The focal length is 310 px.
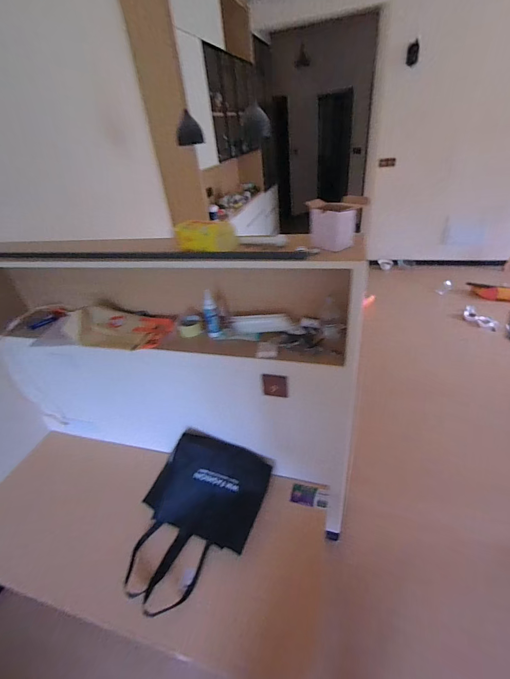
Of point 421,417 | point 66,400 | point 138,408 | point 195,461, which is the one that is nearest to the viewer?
point 195,461

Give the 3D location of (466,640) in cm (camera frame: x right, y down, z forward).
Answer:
(95.0, 135.7, 139.5)

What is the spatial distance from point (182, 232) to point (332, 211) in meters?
0.402

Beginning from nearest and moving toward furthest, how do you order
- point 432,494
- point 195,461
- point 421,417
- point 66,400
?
point 195,461, point 66,400, point 432,494, point 421,417

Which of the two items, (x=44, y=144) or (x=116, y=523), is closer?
(x=44, y=144)

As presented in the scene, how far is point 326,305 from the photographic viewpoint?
101.7 cm

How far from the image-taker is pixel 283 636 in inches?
37.93

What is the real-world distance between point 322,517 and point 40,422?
1.236 meters

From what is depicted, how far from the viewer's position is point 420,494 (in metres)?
1.805

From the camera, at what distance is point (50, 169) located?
1230mm

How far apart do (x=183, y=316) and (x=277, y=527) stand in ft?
2.764

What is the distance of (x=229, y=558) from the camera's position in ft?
3.479

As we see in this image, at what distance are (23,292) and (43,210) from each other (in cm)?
38.0

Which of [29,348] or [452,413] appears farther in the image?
[452,413]

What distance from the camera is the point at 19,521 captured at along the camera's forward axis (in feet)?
3.749

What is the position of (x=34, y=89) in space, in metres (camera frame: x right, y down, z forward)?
(-0.803, -0.909, 1.127)

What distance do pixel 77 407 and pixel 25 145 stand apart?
3.497ft

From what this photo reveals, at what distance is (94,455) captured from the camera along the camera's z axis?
136.7 cm

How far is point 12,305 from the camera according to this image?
136.5cm

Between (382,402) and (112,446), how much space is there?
1.746 meters

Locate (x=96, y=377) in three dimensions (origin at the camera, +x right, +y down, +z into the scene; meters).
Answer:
(-0.736, 0.178, 1.439)

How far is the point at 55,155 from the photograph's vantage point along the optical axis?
1221 millimetres

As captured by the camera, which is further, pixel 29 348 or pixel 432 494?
pixel 432 494
